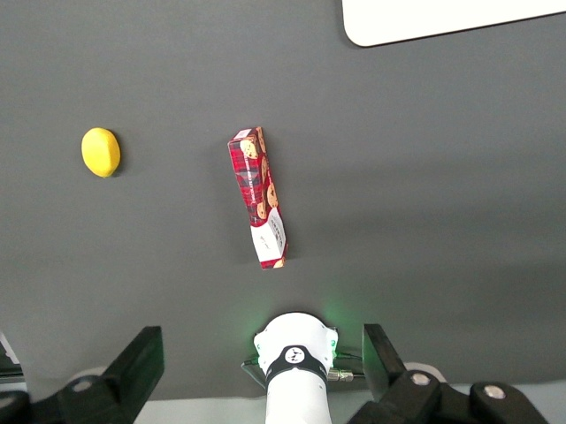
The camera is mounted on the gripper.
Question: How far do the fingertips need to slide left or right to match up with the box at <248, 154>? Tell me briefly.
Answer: For the box at <248, 154>: 41 millimeters left.

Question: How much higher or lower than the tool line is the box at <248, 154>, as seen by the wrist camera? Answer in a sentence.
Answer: Nudge it 86 millimeters up.

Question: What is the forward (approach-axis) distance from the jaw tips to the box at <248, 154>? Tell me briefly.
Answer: Roughly 379 millimeters.

